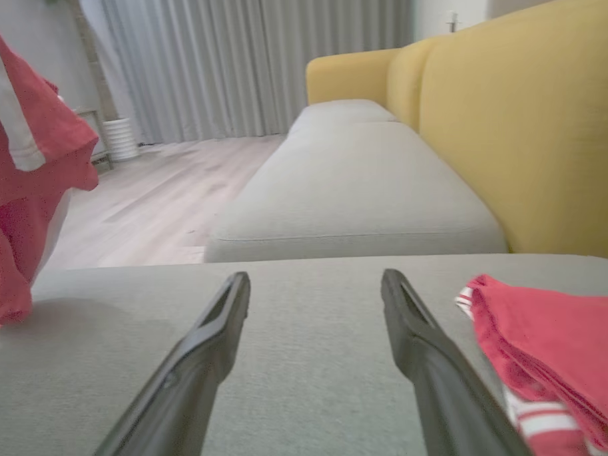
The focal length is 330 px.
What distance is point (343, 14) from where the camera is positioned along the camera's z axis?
10.547 feet

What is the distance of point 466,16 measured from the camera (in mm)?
1727

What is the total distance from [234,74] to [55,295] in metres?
3.564

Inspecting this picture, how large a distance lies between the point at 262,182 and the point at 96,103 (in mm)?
3128

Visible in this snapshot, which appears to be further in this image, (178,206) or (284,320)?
(178,206)

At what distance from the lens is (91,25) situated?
3122mm

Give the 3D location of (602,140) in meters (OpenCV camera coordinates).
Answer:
(0.395, -0.117, 0.423)

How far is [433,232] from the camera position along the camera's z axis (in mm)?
544

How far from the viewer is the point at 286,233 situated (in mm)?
587

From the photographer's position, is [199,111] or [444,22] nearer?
[444,22]

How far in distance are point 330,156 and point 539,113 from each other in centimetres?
51.3

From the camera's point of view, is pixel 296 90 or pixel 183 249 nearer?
pixel 183 249

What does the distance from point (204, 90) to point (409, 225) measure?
141.96 inches

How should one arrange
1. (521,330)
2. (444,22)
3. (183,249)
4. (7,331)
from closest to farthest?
(521,330) → (7,331) → (183,249) → (444,22)

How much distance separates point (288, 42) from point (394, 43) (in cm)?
103.2

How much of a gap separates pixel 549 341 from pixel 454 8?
2.267m

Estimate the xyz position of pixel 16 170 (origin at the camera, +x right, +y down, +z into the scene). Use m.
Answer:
(-0.244, -0.049, 0.280)

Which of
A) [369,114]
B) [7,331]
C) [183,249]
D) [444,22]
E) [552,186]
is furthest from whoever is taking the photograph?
[444,22]

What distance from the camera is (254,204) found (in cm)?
68.7

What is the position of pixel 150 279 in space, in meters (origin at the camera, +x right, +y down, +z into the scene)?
(-0.194, 0.065, 0.413)

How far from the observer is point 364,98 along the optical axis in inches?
103.92

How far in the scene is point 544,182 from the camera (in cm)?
50.8

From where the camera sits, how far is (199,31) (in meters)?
3.403
